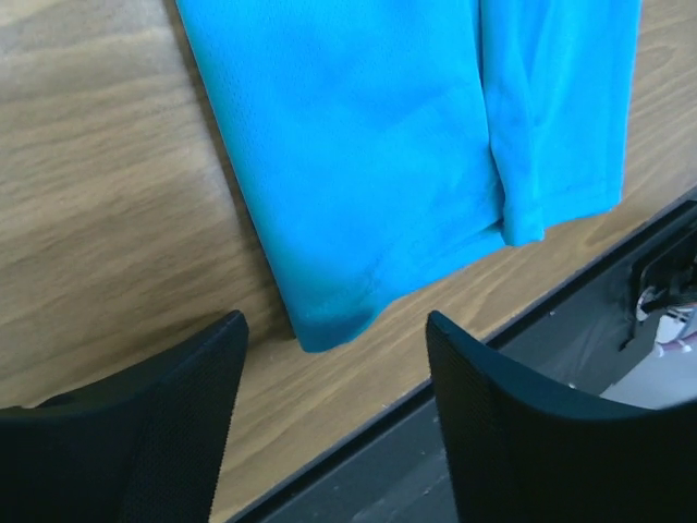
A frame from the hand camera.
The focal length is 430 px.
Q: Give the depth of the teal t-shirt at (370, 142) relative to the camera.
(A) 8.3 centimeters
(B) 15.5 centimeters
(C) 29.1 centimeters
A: B
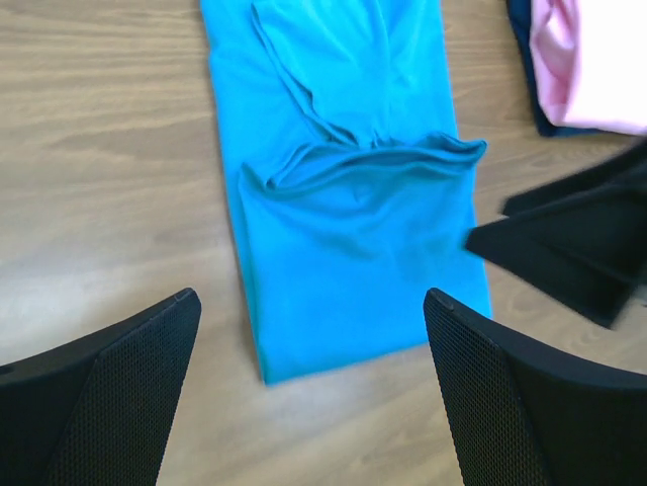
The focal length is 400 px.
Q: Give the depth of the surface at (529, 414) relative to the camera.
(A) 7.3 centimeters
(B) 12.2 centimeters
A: A
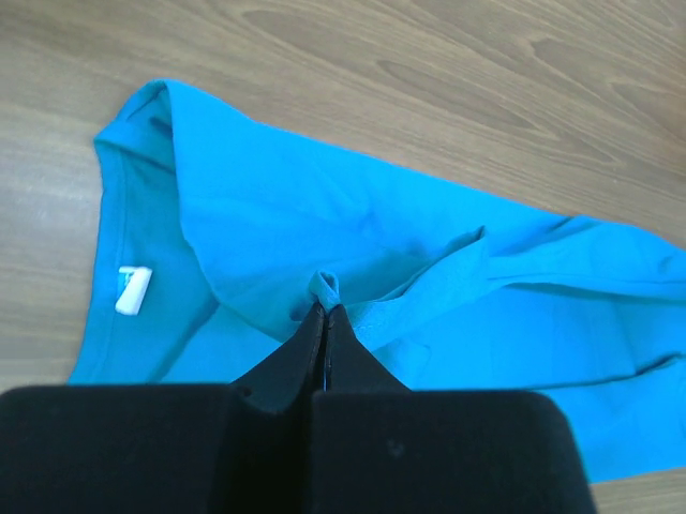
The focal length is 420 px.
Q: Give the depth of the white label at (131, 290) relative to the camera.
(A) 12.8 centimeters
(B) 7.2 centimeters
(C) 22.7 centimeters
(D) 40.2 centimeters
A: C
